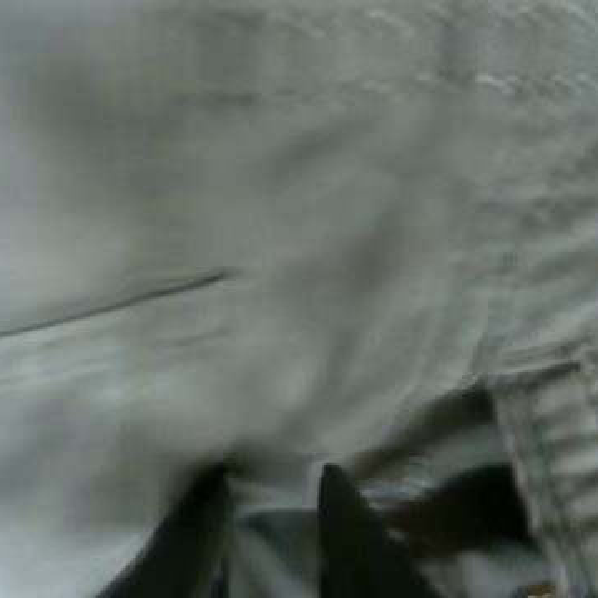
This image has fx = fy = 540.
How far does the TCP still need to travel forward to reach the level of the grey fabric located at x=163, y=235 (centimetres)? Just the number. 1.2
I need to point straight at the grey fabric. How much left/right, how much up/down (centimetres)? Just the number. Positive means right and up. [-1.8, 4.3]
